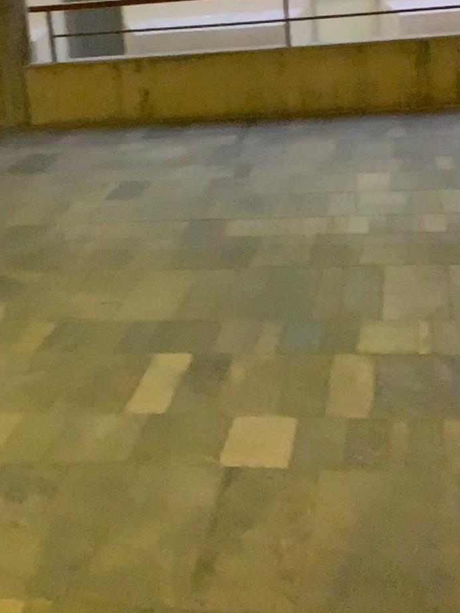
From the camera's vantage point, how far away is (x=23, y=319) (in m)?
4.12

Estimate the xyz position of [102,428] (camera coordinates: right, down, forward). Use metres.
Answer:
(-0.39, 0.36, 3.23)

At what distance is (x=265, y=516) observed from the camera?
2720 mm

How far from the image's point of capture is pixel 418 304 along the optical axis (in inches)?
156

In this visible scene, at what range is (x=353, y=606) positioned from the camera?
238cm

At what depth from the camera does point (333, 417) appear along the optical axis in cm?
318

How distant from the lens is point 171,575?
2517 mm

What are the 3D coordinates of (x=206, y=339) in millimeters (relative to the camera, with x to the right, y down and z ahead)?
(-87, 116, 3814)

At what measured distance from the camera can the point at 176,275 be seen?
4.45 m

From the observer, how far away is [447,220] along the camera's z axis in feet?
15.9

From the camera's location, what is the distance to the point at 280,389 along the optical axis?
339 centimetres
